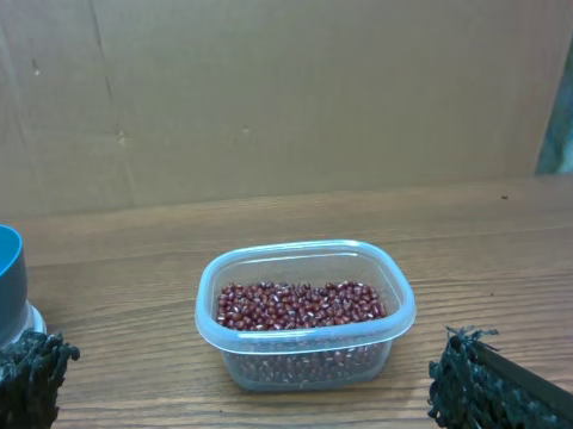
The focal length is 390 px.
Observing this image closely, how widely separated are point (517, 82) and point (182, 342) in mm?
600

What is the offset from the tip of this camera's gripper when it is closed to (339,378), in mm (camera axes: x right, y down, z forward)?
(47, 87, 195)

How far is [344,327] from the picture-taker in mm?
259

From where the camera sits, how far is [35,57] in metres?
0.511

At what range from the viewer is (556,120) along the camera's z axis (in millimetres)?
639

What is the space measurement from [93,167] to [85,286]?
236 mm

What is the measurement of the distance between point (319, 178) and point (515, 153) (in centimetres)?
31.9

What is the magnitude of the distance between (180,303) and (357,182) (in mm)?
365

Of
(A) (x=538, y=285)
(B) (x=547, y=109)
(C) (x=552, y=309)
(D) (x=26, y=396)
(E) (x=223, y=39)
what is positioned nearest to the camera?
(D) (x=26, y=396)

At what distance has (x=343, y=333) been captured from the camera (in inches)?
10.05

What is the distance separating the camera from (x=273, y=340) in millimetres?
257

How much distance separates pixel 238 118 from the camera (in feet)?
1.906

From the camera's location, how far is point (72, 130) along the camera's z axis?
0.560m

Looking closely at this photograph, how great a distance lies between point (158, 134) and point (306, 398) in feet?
1.445

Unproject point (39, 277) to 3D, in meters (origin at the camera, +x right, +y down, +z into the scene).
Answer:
(-0.300, 0.076, 0.445)

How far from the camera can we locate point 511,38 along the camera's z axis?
57.6 cm

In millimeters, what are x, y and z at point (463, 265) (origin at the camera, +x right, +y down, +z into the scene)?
(193, 56, 441)

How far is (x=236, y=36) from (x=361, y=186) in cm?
30.2

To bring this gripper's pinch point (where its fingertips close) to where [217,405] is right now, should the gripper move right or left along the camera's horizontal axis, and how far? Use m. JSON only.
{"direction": "left", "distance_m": 0.044}

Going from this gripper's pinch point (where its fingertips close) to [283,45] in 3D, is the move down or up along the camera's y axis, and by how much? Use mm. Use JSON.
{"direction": "up", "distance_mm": 272}

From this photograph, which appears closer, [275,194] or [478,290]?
[478,290]

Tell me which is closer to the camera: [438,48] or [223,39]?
[223,39]

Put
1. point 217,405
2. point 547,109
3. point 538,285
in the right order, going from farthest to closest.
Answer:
1. point 547,109
2. point 538,285
3. point 217,405

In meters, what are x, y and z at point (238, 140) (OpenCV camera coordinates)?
(-0.076, -0.115, 0.594)

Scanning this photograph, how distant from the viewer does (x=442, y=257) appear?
17.90 inches

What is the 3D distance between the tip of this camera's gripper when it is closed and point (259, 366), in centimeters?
19.8

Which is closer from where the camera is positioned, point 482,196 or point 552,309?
point 552,309
